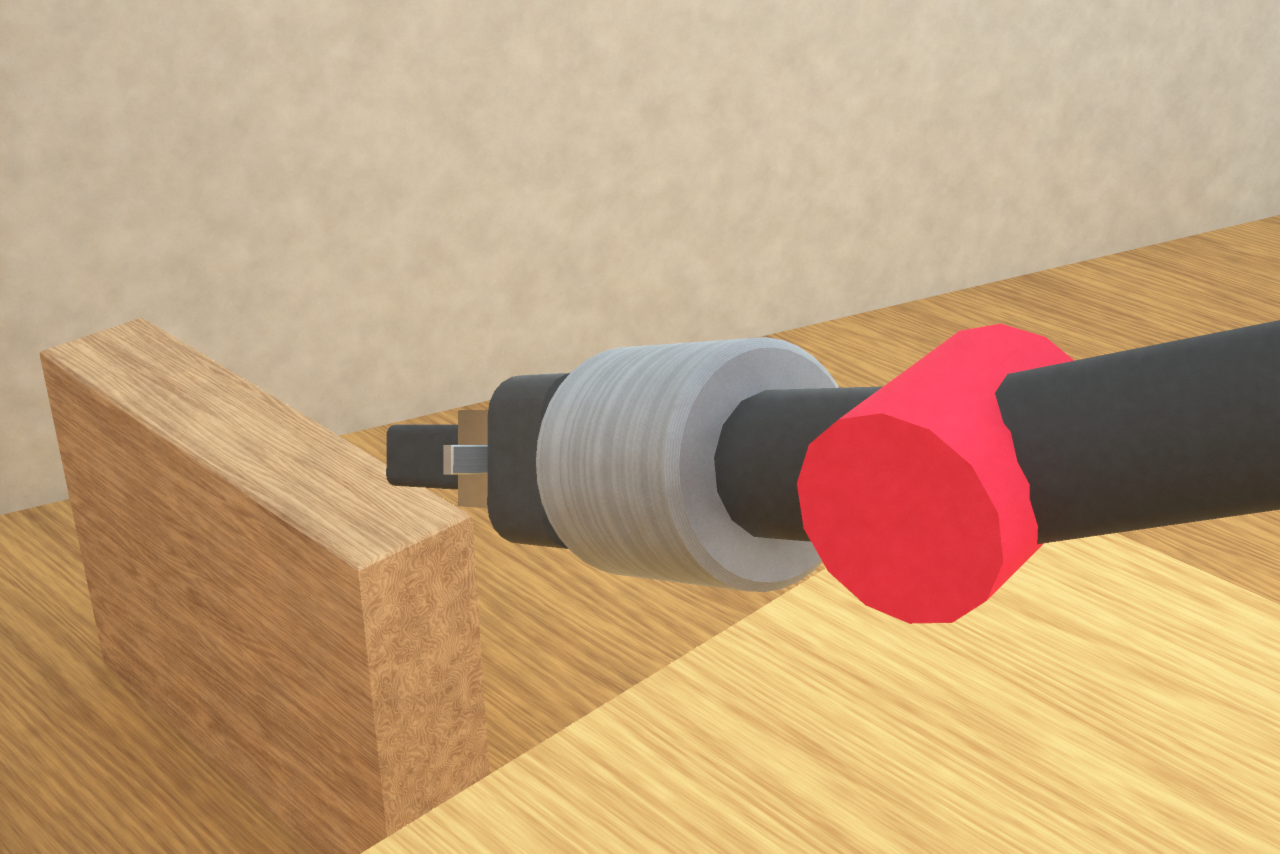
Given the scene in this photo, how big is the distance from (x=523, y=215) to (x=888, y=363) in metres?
0.792

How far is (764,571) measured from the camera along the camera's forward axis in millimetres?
457

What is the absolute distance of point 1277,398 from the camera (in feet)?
1.133

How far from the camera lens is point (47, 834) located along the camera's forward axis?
2.042m

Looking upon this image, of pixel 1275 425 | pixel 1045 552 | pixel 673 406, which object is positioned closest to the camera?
pixel 1275 425

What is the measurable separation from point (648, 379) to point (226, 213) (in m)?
2.323

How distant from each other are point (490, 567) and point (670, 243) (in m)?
0.831

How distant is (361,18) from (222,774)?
1.225 m

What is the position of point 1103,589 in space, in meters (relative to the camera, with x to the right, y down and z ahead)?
(0.318, 0.112, 1.107)

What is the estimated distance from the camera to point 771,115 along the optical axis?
306.2cm

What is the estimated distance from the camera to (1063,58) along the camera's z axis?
3330mm

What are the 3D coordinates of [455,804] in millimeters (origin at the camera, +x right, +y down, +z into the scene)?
(-106, 216, 924)

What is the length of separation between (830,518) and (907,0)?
286.1 cm

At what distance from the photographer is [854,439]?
37.9cm

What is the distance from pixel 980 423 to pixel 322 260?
2.494 metres

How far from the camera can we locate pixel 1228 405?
0.350 metres

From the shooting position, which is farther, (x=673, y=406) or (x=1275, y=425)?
(x=673, y=406)

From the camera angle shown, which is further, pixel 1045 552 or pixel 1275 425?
pixel 1045 552

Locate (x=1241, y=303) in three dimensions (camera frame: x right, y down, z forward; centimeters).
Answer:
(127.4, -26.2, 341.4)

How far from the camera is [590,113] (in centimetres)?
288.3

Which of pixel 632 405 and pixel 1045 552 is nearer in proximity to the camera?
pixel 632 405

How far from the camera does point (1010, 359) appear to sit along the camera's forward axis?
39.5cm

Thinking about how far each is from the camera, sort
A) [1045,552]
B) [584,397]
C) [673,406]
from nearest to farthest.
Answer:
[673,406] < [584,397] < [1045,552]
